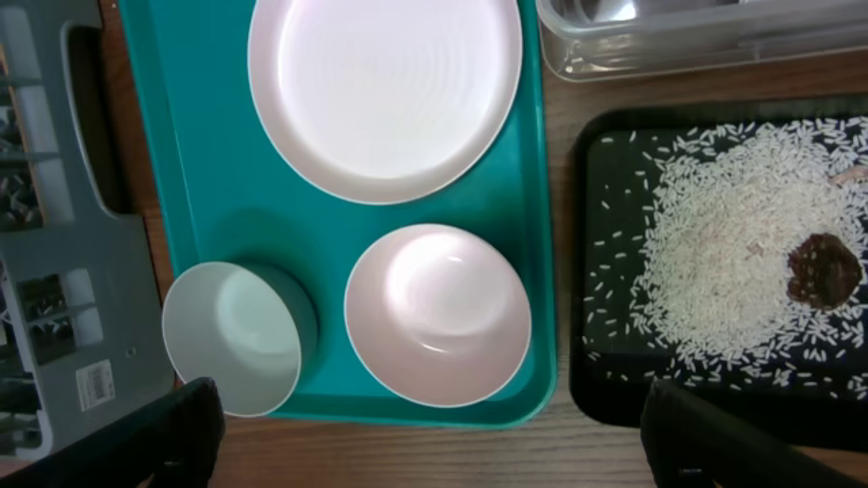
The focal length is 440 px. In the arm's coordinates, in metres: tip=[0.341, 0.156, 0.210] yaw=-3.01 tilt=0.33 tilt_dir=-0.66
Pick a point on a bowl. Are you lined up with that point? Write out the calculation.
Bowl: pixel (436, 300)
Going straight down, the gripper lands at: (506, 235)
Gap right in the image ≈ -0.046 m
Gap up in the image ≈ -0.046 m
Image right, in the arm's axes = (cos(yaw), sin(yaw)) = (cos(-3.01), sin(-3.01)) = (-0.991, -0.131)
Image up, in the arm's axes = (-sin(yaw), cos(yaw)) = (0.131, -0.991)
Move = gap right × image right + gap up × image up = -0.046 × (-0.991, -0.131) + (-0.046) × (0.131, -0.991) = (0.040, 0.052) m
Target = tip + move = (0.341, 0.156) + (0.040, 0.052) = (0.381, 0.208) m
Length of the move = √(0.040² + 0.052²) = 0.066 m
Lined up (within 0.02 m)? 0.066 ≥ 0.02, so no
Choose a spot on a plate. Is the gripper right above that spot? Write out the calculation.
Plate: pixel (384, 75)
Going straight down, the gripper lands at: (506, 235)
Gap right in the image ≈ -0.086 m
Gap up in the image ≈ 0.106 m
Image right, in the arm's axes = (cos(yaw), sin(yaw)) = (cos(-3.01), sin(-3.01)) = (-0.991, -0.131)
Image up, in the arm's axes = (-sin(yaw), cos(yaw)) = (0.131, -0.991)
Move = gap right × image right + gap up × image up = -0.086 × (-0.991, -0.131) + 0.106 × (0.131, -0.991) = (0.099, -0.094) m
Target = tip + move = (0.341, 0.156) + (0.099, -0.094) = (0.440, 0.062) m
Length of the move = √(0.099² + (-0.094)²) = 0.137 m
Lined up (within 0.02 m)? 0.137 ≥ 0.02, so no
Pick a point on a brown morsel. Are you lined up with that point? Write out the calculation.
Brown morsel: pixel (823, 263)
Going straight down, the gripper lands at: (506, 235)
Gap right in the image ≈ 0.172 m
Gap up in the image ≈ -0.003 m
Image right, in the arm's axes = (cos(yaw), sin(yaw)) = (cos(-3.01), sin(-3.01)) = (-0.991, -0.131)
Image up, in the arm's axes = (-sin(yaw), cos(yaw)) = (0.131, -0.991)
Move = gap right × image right + gap up × image up = 0.172 × (-0.991, -0.131) + (-0.003) × (0.131, -0.991) = (-0.171, -0.020) m
Target = tip + move = (0.341, 0.156) + (-0.171, -0.020) = (0.170, 0.136) m
Length of the move = √((-0.171)² + (-0.020)²) = 0.172 m
Lined up (within 0.02 m)? 0.172 ≥ 0.02, so no
